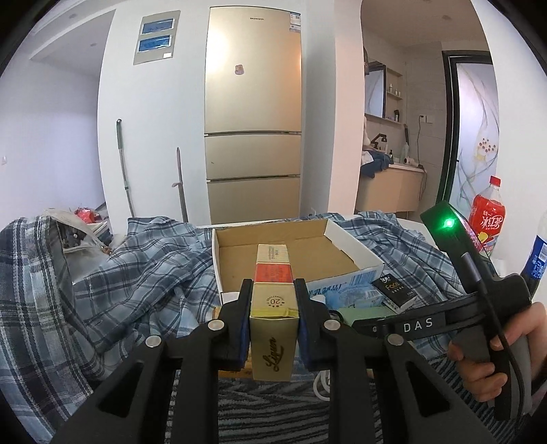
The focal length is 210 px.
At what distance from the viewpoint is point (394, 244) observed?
392mm

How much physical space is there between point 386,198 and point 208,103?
1.418 metres

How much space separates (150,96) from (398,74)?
7.517 feet

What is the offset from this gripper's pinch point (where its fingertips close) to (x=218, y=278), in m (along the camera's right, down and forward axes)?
(-0.065, 0.022, 0.109)

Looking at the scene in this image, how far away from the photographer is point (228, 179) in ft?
3.477

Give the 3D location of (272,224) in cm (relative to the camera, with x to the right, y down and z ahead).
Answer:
(-0.2, -1.2, 40.2)

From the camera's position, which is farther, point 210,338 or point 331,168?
point 331,168

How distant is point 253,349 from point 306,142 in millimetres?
1659

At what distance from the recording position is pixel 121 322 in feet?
0.587

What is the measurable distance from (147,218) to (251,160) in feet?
2.429

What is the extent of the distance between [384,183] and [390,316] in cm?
153.1

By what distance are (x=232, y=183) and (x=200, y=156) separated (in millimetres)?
559

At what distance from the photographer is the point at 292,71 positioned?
0.886 m

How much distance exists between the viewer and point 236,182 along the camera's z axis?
1077 mm

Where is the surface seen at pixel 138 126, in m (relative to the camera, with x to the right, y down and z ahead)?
(-0.996, -0.769, 1.170)

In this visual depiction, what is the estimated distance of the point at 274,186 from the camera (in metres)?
1.137

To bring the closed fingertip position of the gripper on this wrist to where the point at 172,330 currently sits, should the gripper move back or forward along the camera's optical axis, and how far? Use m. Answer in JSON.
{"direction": "forward", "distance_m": 0.078}

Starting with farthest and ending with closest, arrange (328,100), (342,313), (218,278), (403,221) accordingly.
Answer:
(328,100), (403,221), (218,278), (342,313)

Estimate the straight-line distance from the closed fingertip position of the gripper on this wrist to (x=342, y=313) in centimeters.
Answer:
12.8

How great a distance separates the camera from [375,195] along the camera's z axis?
4.703 ft

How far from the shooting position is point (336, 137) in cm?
118.7

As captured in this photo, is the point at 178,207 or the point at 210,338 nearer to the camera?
the point at 210,338

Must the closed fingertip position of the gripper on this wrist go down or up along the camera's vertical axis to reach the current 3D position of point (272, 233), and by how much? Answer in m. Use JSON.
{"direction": "up", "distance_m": 0.029}

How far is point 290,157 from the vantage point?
1.093 m

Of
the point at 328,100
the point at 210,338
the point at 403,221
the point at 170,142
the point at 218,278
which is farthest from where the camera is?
the point at 170,142

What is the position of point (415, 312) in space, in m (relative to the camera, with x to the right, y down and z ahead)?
(0.101, 0.058, 0.116)

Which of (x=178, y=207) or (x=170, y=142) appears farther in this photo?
(x=178, y=207)
